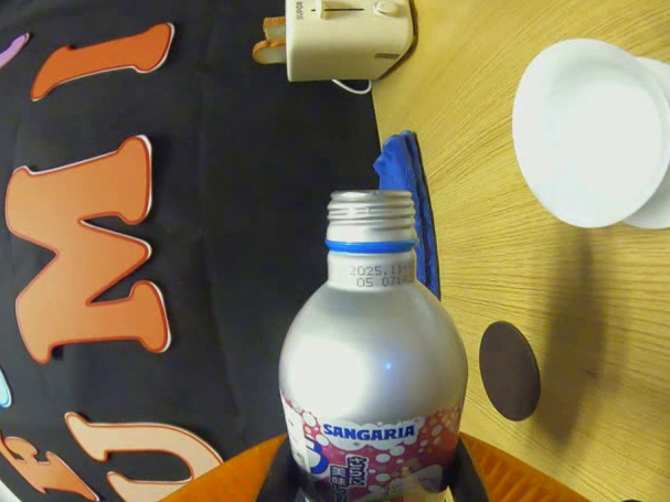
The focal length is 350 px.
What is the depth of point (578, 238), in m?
0.18
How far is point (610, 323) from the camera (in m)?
0.17
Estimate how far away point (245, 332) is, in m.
0.54
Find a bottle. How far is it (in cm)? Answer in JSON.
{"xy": [372, 371], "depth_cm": 8.8}
